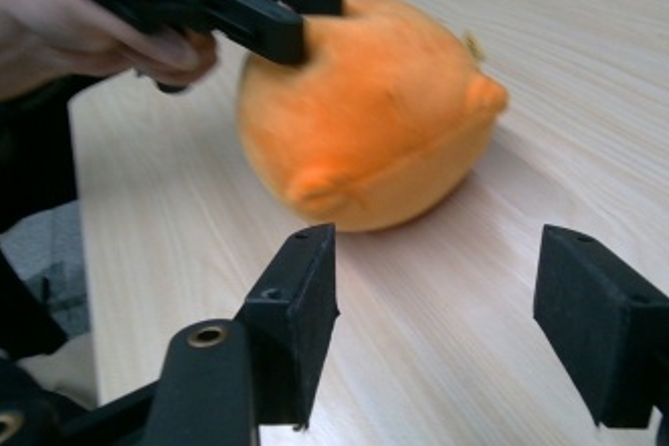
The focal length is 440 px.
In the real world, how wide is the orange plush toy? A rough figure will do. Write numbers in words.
eleven centimetres
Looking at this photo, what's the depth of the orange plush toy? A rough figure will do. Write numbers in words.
eighteen centimetres
